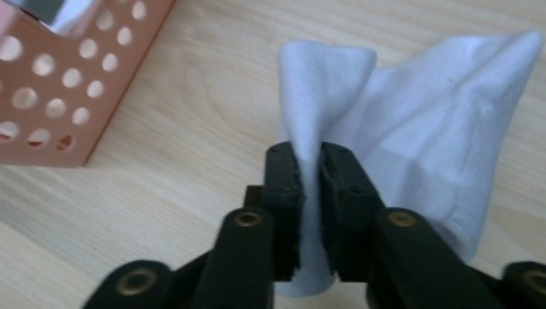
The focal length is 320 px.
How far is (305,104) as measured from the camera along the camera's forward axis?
11.6 centimetres

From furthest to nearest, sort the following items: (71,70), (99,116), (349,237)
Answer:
(99,116)
(71,70)
(349,237)

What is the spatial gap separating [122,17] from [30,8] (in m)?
0.05

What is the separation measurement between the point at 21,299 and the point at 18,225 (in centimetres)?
3.9

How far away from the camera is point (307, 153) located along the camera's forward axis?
0.10m

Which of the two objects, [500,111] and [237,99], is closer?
[500,111]

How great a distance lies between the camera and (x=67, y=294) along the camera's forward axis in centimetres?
17.0

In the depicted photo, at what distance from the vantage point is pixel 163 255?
0.541 ft

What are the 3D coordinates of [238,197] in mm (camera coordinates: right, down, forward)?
(-17, 22, 162)

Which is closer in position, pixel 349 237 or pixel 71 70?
pixel 349 237

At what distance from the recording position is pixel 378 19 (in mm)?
163

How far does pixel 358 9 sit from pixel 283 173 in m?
0.12

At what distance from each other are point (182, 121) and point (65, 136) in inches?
2.17

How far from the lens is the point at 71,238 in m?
0.17

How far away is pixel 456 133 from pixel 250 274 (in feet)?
0.32

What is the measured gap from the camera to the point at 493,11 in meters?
0.15

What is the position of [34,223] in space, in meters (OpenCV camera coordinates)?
(-0.131, 0.038, 0.179)

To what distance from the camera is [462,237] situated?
0.377 feet

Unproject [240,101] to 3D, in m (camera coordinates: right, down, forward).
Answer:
(-0.017, -0.028, 0.169)

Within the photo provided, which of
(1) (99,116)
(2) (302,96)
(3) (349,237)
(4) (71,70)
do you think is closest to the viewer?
(3) (349,237)

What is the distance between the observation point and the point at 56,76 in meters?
0.13
